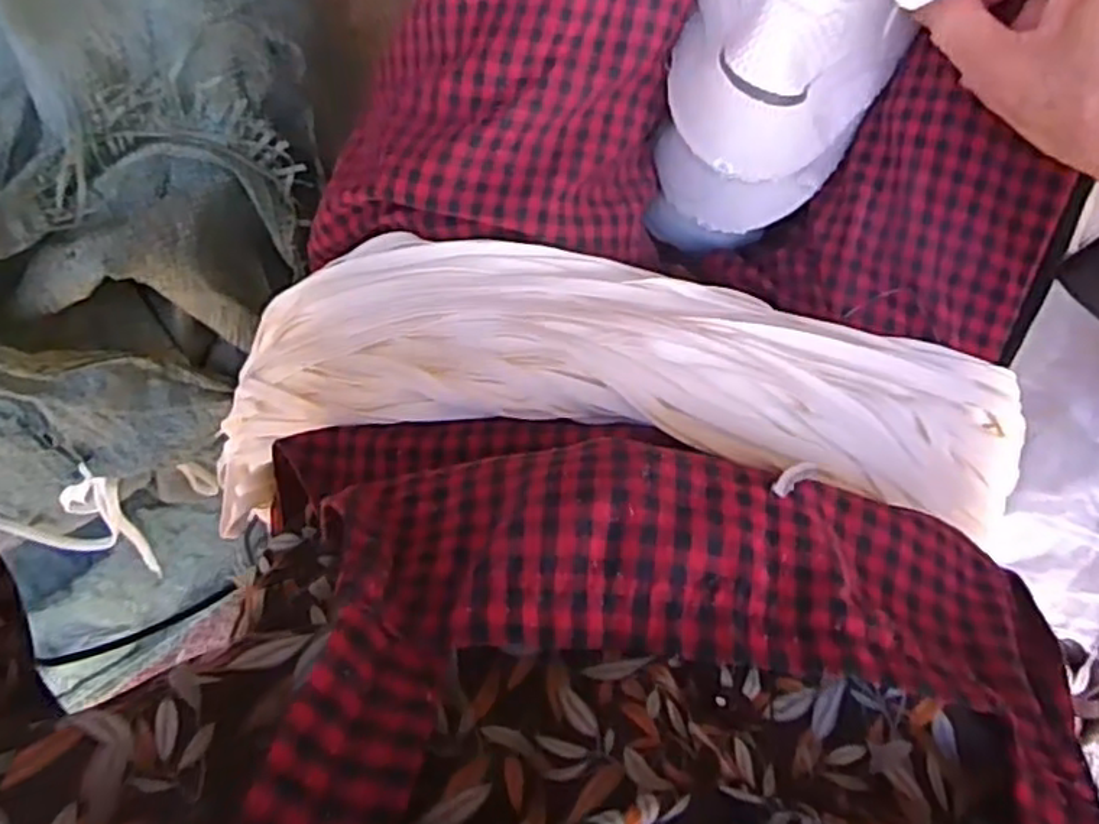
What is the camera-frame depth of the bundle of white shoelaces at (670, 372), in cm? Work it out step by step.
Opposite edges: (233, 391), (1020, 396)
Physical size across the line of sight ≈ 37.0 cm
Size in the image = sqrt((1020 - 233)^2 + (396 - 391)^2) = 787 px
Focal length ≈ 840 px
Distance from the camera = focal length * physical size / size in the image = 840 * 37.0 / 787 = 39.5 cm
